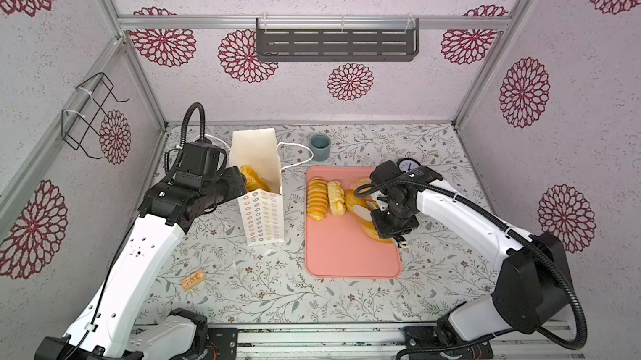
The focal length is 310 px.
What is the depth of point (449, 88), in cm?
117.1
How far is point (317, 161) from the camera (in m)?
1.114
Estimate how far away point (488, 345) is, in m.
0.752
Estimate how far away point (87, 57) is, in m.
0.845
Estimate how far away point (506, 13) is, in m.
0.948
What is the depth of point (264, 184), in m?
0.984
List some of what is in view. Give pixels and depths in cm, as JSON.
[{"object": "small wooden block", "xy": [198, 277], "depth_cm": 84.6}]
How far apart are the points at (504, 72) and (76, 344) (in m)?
1.242
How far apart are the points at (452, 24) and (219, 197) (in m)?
0.851
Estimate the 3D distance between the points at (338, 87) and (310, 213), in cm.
49.1
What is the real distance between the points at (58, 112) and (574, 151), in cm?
124.5
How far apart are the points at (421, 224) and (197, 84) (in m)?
0.901
